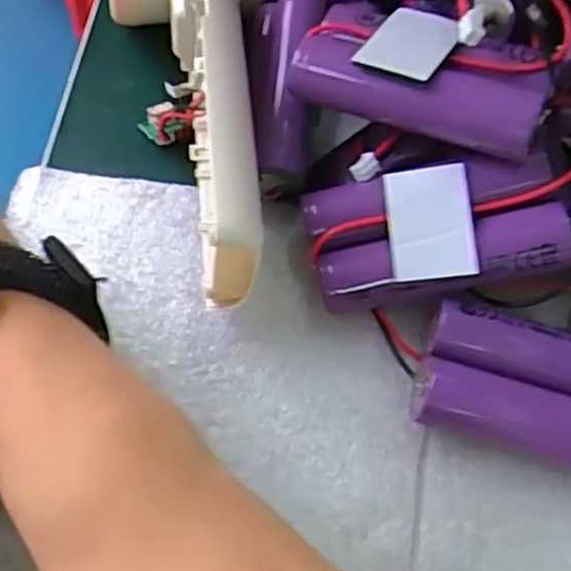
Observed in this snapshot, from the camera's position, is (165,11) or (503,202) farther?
(165,11)

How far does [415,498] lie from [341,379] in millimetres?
36

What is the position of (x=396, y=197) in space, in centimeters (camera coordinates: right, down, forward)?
(3.0, -2.4, 21.3)

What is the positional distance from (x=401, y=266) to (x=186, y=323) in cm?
6.4

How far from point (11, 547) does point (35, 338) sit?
2.71 inches

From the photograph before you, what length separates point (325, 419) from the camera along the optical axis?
215mm

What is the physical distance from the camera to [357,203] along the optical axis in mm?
217

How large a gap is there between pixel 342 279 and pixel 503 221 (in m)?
0.045

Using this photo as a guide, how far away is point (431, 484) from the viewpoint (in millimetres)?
210

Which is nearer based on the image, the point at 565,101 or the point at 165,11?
the point at 565,101

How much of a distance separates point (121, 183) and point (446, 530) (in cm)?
14.1

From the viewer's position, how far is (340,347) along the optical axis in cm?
22.3

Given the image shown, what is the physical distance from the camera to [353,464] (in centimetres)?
21.0

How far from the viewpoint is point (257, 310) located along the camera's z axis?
0.225 meters

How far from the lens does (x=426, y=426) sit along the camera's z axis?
0.704 feet

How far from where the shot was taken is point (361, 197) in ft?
0.713

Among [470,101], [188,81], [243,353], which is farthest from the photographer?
[188,81]

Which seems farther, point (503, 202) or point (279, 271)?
point (279, 271)

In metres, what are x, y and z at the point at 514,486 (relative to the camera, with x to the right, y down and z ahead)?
(0.060, 0.053, 0.215)

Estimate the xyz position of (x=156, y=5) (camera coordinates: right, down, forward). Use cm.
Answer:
(-4.3, -9.5, 24.9)

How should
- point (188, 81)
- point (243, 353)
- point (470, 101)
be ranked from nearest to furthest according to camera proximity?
point (470, 101)
point (243, 353)
point (188, 81)

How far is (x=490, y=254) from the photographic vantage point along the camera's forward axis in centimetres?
20.8

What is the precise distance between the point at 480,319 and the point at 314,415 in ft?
0.169
